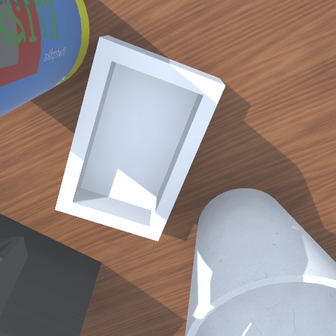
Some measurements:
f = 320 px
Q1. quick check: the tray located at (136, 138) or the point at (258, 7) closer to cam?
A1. the point at (258, 7)

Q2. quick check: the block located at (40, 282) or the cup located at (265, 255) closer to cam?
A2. the cup

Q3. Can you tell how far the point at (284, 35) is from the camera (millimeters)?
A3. 155 mm

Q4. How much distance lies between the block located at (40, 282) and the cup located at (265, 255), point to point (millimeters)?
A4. 123 mm

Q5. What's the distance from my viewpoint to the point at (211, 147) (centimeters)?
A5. 17.9 cm

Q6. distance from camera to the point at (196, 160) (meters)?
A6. 0.182 m

